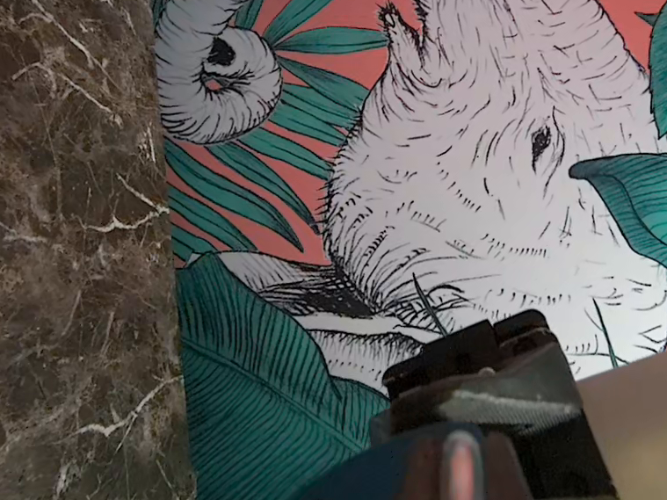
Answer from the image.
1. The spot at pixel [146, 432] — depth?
About 64.9 centimetres
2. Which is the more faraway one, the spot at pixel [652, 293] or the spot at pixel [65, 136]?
The spot at pixel [652, 293]
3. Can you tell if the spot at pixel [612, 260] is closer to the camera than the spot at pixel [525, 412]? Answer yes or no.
No
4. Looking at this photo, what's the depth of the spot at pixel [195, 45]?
About 85.4 centimetres
